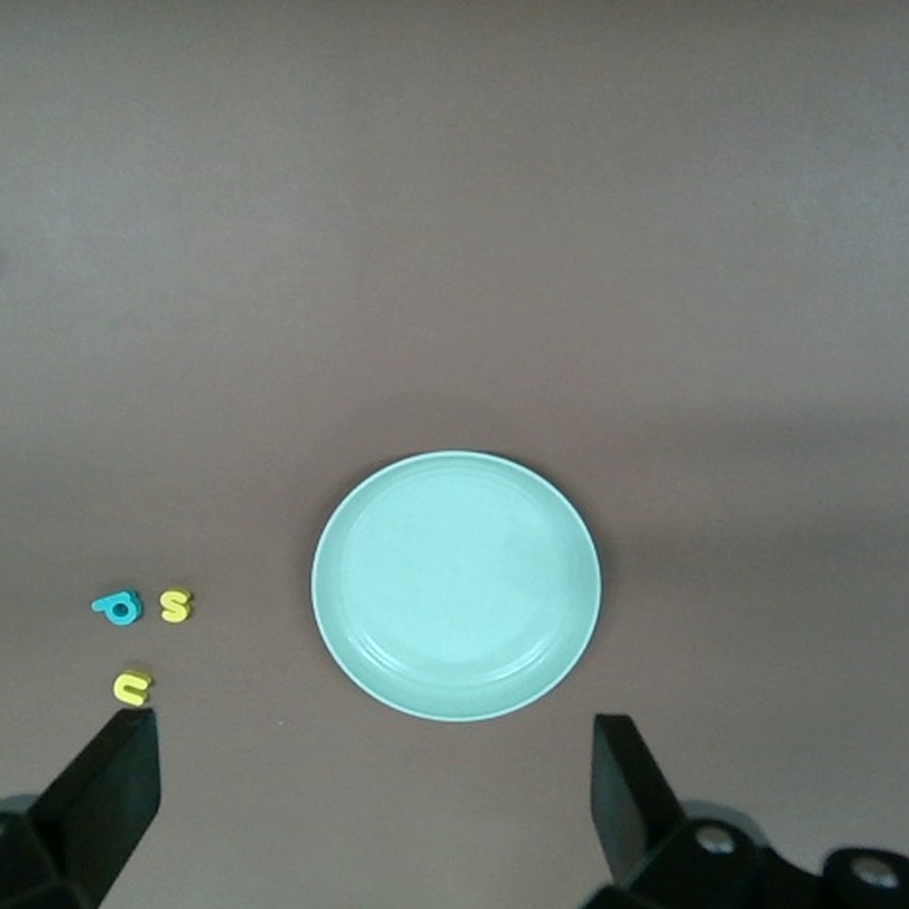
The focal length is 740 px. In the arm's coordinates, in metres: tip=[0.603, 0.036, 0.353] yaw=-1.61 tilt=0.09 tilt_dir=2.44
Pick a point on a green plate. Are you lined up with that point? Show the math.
Green plate: pixel (457, 585)
Where the gripper would land: (437, 457)
Gap right in the image ≈ 0.012 m
Gap up in the image ≈ -0.098 m
Image right, in the arm's axes = (cos(yaw), sin(yaw)) = (cos(-1.61), sin(-1.61)) = (-0.039, -0.999)
Image up, in the arm's axes = (-sin(yaw), cos(yaw)) = (0.999, -0.039)
Move = gap right × image right + gap up × image up = 0.012 × (-0.039, -0.999) + (-0.098) × (0.999, -0.039) = (-0.098, -0.008) m
Goal = tip + move = (0.603, 0.036) + (-0.098, -0.008) = (0.505, 0.028) m
Length of the move = √((-0.098)² + (-0.008)²) = 0.098 m
Lined up (within 0.02 m)? 0.098 ≥ 0.02, so no
